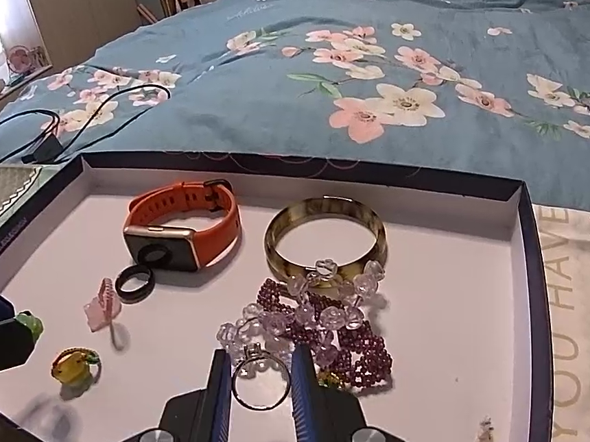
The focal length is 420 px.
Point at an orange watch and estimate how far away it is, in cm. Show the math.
Position in the image: (185, 249)
Edge pixels: (123, 231), (240, 223)
Apparent span = √((240 - 123)² + (231 - 223)²) = 117 px
Physical span ≈ 6.2 cm
Distance from the camera = focal length × physical span / apparent span = 420 × 6.2 / 117 = 22.3 cm
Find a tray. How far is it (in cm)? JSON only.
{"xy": [463, 321], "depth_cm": 16.7}
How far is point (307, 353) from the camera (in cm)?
11.7
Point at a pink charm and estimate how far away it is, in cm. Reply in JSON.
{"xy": [101, 311], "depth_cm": 20.2}
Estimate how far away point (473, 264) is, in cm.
18.9
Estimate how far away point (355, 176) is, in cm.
22.1
